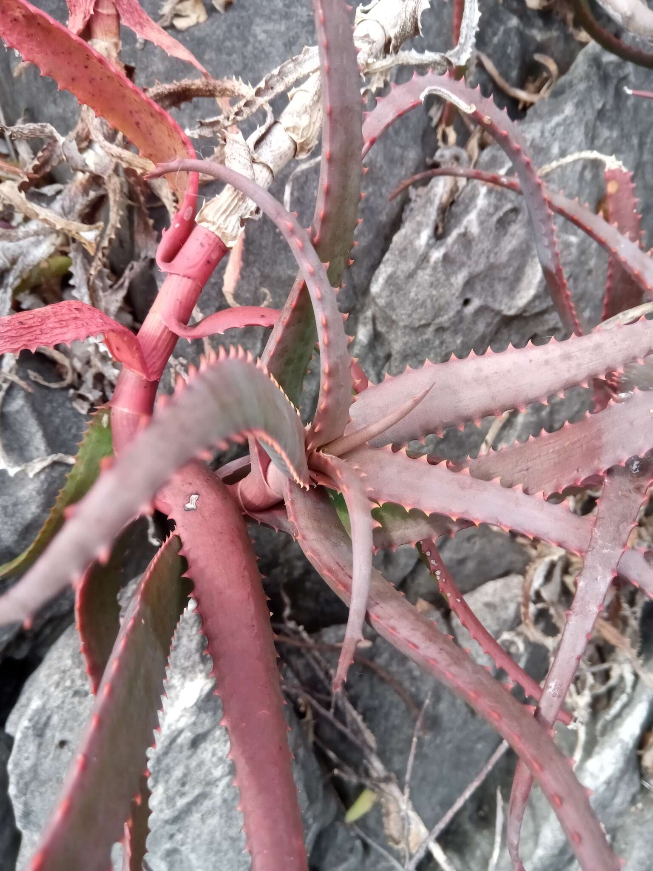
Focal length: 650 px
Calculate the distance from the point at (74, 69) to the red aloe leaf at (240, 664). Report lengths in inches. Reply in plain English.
Straight-line distance, the point at (74, 69) to the red aloe leaf at (240, 664): 10.2 inches.
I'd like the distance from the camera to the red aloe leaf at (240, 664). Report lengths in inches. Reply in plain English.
Relative to the camera, the red aloe leaf at (240, 664) sits at a depth of 10.0 inches.
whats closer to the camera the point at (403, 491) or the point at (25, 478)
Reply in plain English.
From the camera's viewpoint, the closer of the point at (403, 491) and the point at (25, 478) is the point at (403, 491).
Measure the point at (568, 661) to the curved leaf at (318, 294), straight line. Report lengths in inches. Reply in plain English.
The straight-line distance between the point at (568, 661) and the curved leaf at (318, 294) is 7.3 inches.
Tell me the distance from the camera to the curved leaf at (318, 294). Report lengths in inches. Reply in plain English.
The camera's distance to the curved leaf at (318, 294) comes out to 9.4 inches.
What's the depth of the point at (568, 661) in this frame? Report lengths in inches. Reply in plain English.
The point at (568, 661) lies at roughly 10.8 inches from the camera.
